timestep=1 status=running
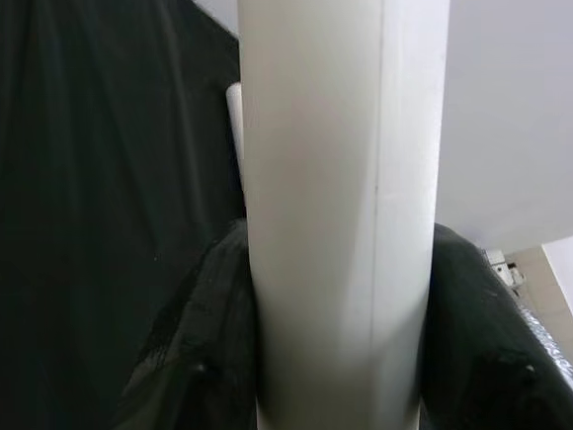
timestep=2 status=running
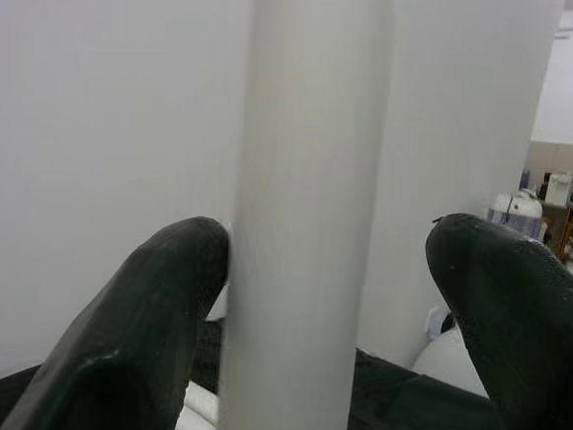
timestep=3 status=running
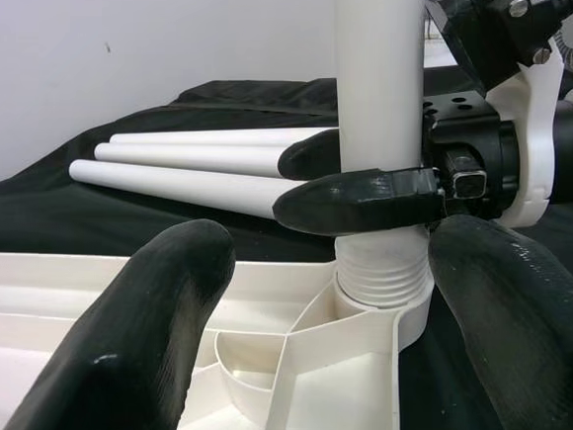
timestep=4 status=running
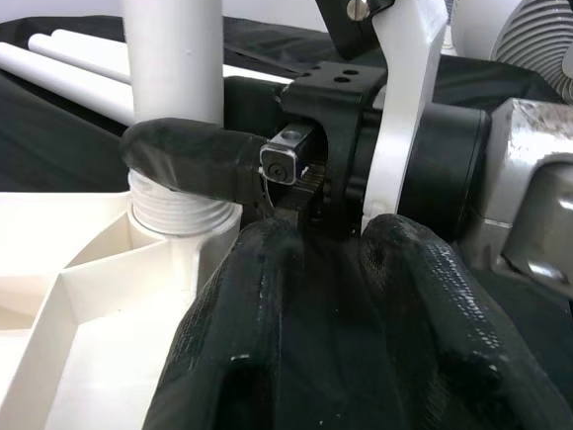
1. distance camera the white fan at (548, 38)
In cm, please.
51.0 centimetres
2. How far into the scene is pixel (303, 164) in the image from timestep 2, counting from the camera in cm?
8.0 centimetres
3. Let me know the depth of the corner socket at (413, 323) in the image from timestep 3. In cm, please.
20.2 centimetres
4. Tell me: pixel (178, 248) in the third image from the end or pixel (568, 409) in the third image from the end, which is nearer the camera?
pixel (568, 409) in the third image from the end
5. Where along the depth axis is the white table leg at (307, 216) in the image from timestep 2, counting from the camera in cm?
8.1 centimetres
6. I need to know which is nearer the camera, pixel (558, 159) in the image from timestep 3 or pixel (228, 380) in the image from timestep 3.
pixel (558, 159) in the image from timestep 3
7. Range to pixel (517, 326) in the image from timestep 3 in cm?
6.6 centimetres
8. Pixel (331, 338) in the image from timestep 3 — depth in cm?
20.1 centimetres
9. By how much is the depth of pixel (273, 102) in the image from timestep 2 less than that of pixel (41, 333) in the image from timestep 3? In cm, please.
18.0 centimetres
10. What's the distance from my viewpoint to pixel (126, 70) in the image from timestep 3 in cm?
62.7 centimetres
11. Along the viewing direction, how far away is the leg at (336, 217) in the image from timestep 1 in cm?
5.9 centimetres
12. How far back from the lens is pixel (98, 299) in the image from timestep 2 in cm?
6.4 centimetres
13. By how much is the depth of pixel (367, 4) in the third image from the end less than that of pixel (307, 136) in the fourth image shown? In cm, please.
5.2 centimetres
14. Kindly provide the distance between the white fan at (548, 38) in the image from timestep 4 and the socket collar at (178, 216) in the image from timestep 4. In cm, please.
56.4 centimetres
